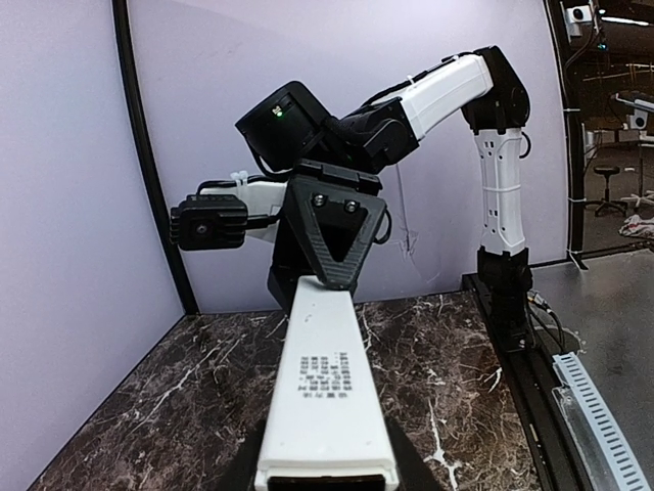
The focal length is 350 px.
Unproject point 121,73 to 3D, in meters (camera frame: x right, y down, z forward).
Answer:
(-0.512, -0.450, 0.732)

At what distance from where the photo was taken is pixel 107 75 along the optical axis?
26.94 inches

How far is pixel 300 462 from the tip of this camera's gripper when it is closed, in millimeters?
34

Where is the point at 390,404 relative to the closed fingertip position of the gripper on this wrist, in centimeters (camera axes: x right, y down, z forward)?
(10.0, 17.0, 36.6)

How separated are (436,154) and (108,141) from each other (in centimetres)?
75.0

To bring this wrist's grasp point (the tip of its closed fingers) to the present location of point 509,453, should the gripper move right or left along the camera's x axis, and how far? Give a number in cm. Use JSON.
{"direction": "right", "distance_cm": 22.2}

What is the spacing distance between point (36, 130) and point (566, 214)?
1.144 meters

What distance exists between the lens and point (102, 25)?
2.121 ft

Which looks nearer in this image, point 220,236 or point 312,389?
point 312,389

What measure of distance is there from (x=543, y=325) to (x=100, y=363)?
33.27 inches

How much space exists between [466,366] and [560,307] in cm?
25.1

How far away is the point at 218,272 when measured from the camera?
0.893m

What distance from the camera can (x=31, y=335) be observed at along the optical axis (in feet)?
1.473

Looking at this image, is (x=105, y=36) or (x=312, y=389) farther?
(x=105, y=36)

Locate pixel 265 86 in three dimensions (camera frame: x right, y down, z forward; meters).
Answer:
(-0.119, -0.356, 0.719)

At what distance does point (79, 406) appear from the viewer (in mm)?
510

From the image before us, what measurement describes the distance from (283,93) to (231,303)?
72.3 cm

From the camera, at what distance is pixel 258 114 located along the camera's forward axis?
0.274 meters

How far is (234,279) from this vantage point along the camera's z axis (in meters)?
0.889

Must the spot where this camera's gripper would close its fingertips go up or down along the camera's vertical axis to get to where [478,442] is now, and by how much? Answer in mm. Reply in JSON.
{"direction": "down", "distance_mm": 184}

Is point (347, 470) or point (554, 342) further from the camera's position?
point (554, 342)

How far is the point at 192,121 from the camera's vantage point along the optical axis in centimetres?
77.7

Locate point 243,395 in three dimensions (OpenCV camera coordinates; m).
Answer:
(-0.124, 0.245, 0.536)

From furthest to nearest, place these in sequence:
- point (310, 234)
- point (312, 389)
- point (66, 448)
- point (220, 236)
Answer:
point (66, 448), point (220, 236), point (310, 234), point (312, 389)

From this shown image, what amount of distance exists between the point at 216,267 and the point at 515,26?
92.6cm

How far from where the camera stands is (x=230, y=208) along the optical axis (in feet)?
0.751

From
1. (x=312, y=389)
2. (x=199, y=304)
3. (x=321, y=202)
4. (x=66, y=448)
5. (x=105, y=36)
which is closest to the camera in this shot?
(x=312, y=389)
